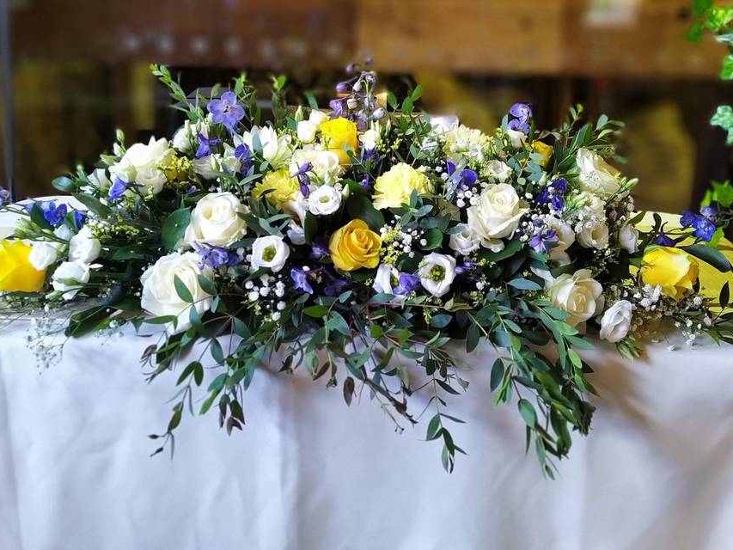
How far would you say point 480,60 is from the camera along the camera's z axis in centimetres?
283

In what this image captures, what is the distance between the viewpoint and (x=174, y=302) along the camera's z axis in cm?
75

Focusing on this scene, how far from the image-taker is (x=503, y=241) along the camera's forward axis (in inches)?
31.4

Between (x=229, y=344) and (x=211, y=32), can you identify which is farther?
(x=211, y=32)

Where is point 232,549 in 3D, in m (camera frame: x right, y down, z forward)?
(-0.16, 0.33, 0.83)

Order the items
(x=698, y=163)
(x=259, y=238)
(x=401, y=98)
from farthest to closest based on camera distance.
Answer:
(x=698, y=163) → (x=401, y=98) → (x=259, y=238)

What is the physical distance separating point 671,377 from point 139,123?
266cm

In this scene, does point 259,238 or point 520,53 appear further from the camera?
point 520,53

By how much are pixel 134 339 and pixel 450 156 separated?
1.39 ft

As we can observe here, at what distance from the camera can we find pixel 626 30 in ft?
9.34

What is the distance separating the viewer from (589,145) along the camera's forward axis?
88cm

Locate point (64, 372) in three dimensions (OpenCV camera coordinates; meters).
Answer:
(-0.34, 0.11, 0.79)

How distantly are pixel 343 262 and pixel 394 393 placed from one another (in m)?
0.16

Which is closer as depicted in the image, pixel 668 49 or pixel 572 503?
pixel 572 503

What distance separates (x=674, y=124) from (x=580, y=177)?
8.12ft

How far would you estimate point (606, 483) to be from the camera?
824 millimetres

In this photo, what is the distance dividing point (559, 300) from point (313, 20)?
90.6 inches

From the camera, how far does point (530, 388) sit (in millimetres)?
740

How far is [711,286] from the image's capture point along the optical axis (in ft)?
3.36

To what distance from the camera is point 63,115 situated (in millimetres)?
2944

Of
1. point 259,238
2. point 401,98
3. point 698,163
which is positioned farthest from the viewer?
point 698,163

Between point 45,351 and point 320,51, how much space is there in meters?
2.28

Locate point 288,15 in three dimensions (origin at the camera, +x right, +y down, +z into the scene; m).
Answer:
(-0.31, -1.03, 2.78)
